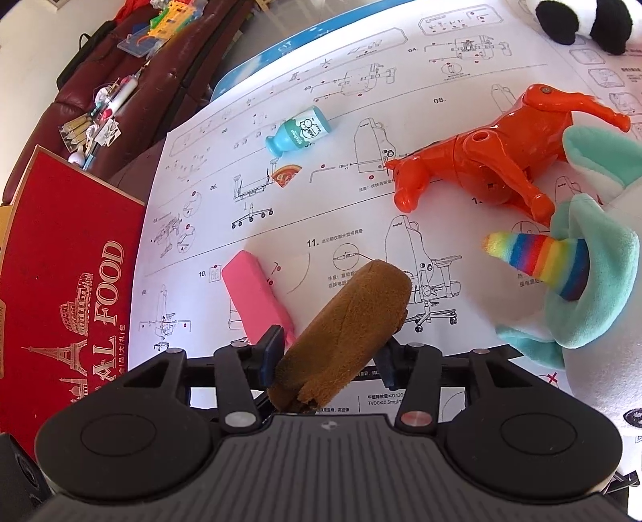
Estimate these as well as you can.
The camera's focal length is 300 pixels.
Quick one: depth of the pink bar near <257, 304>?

Its depth is about 0.230 metres.

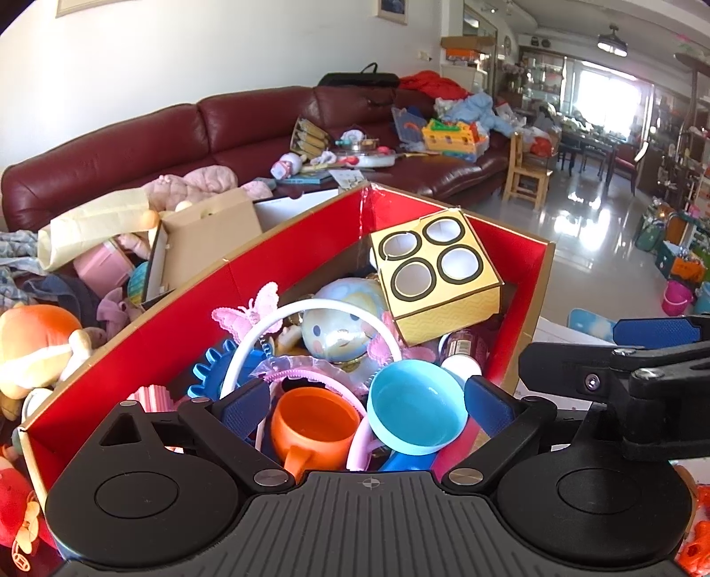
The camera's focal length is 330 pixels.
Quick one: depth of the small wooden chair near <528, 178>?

Its depth is about 2.513 metres.

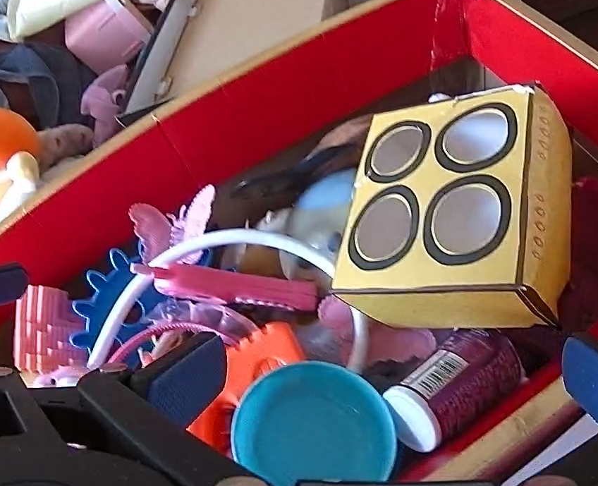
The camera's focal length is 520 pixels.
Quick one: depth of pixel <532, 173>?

Its depth is about 0.203 metres.

